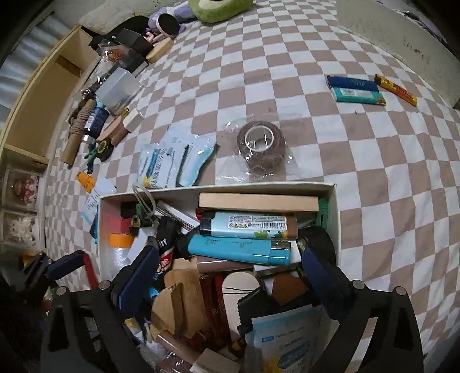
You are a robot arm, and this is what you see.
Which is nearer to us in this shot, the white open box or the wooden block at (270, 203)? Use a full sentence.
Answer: The white open box and the wooden block at (270, 203) differ in depth, and the closer of them is the wooden block.
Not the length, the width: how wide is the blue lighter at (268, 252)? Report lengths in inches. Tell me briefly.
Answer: Edge to edge, the blue lighter at (268, 252) spans 0.7 in.
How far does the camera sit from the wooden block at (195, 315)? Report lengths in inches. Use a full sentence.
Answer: The wooden block at (195, 315) lies at roughly 5.6 in from the camera.
